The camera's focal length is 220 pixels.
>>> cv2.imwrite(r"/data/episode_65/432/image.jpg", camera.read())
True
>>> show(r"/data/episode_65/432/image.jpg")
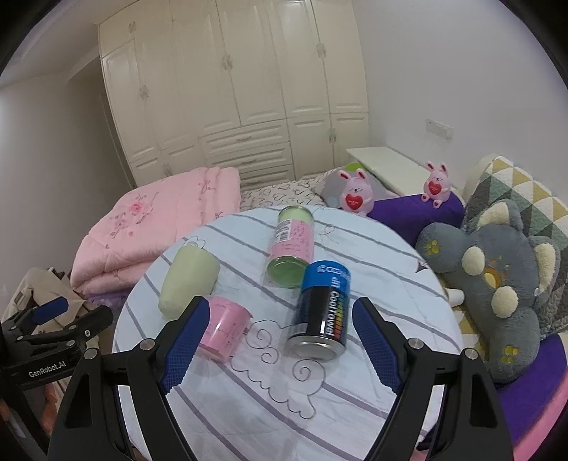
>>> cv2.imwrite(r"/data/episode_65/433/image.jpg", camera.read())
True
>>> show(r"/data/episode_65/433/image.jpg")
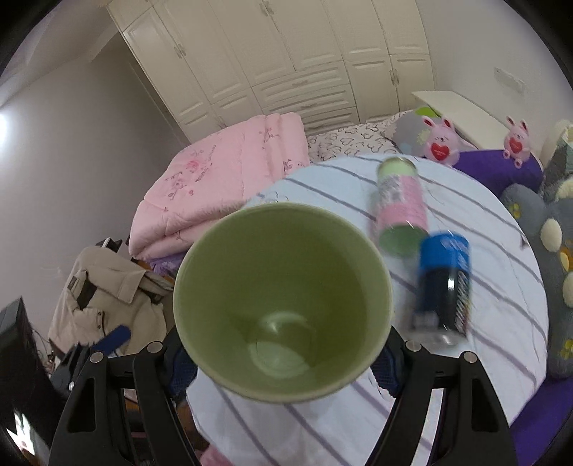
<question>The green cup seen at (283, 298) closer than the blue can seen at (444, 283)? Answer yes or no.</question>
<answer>Yes</answer>
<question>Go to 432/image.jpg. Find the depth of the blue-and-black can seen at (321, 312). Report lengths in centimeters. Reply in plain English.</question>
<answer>The depth is 21.9 cm.</answer>
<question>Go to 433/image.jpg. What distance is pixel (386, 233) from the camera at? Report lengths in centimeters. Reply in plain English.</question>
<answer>About 23.1 cm from the camera.</answer>
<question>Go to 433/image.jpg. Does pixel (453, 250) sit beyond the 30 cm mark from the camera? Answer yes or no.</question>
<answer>No</answer>
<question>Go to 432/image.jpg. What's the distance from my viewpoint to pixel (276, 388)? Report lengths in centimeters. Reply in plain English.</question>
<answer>21.2 cm or so.</answer>
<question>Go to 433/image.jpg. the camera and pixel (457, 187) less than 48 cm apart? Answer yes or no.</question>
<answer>Yes</answer>
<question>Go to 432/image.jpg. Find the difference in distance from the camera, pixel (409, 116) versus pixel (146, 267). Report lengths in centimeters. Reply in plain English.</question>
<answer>That's about 32.2 cm.</answer>
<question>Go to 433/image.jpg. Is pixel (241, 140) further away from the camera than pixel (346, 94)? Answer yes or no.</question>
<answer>No</answer>
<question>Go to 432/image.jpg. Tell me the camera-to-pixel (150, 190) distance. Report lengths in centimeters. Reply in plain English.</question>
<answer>Depth: 126.7 cm.</answer>
